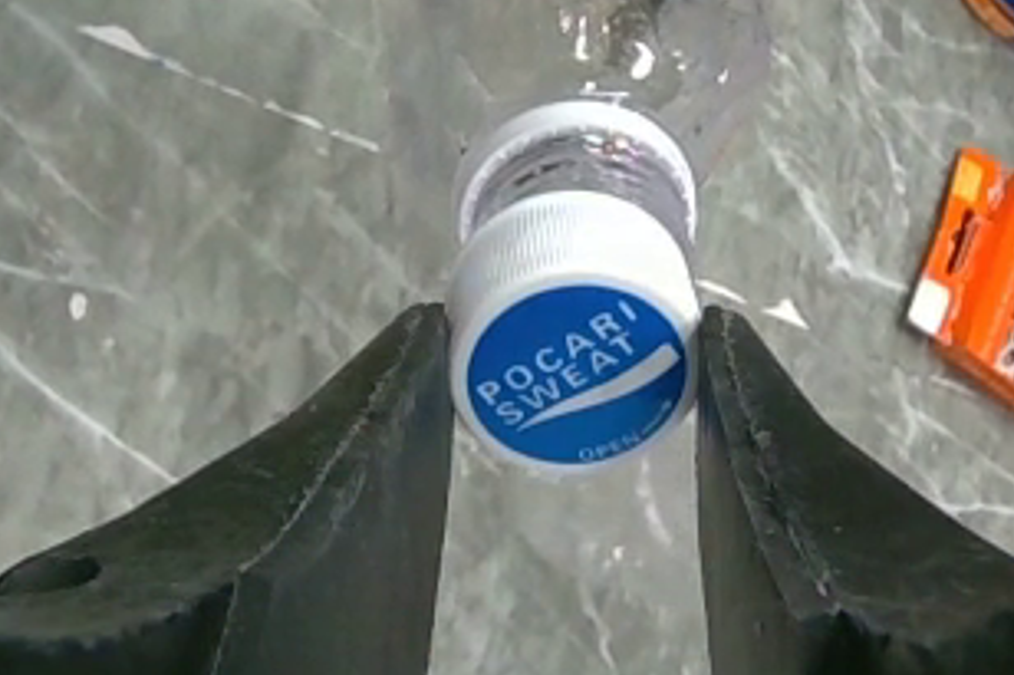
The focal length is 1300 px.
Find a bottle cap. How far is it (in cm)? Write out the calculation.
Position in the image: (574, 311)
Edge pixels: (574, 192), (574, 469)
Span in the image = 469 − 192 = 277 px
Physical span ≈ 3.1 cm
Depth = focal length × physical span ÷ span in the image = 1300 × 3.1 ÷ 277 = 14.5 cm
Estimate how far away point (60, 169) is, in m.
0.41
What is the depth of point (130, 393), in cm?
42.1
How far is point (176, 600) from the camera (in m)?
0.07
